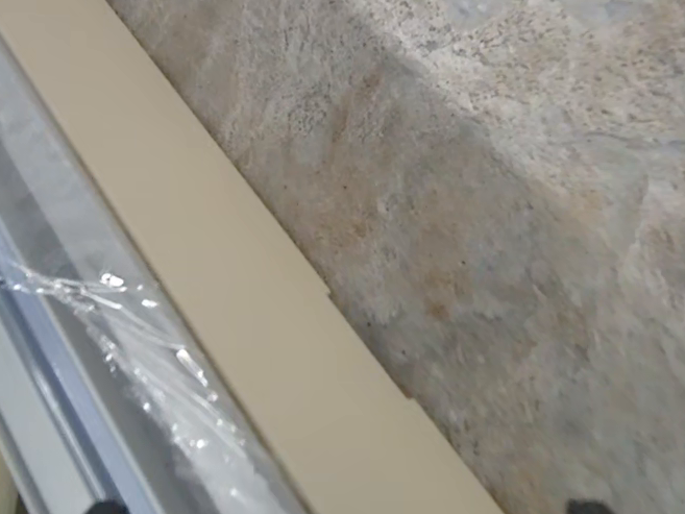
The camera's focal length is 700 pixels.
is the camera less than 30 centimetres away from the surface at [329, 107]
Yes

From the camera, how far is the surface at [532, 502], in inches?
Approx. 6.3 inches

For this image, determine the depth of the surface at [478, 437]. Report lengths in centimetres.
Approx. 16.5 centimetres

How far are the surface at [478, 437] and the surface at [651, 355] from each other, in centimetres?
Approx. 4.2 centimetres

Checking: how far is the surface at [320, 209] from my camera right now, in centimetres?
Approx. 18.3 centimetres

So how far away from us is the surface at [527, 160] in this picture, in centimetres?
Approx. 15.9 centimetres

